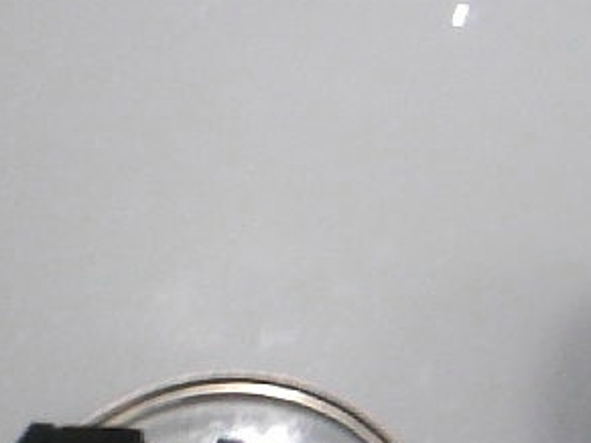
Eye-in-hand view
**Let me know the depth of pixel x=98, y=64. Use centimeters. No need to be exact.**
57 cm

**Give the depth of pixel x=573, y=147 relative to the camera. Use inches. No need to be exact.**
21 in

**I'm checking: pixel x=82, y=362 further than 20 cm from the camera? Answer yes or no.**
Yes

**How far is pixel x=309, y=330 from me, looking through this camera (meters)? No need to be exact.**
0.44 m

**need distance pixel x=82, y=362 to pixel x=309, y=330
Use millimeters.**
97 mm

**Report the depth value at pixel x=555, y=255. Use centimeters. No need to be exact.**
47 cm

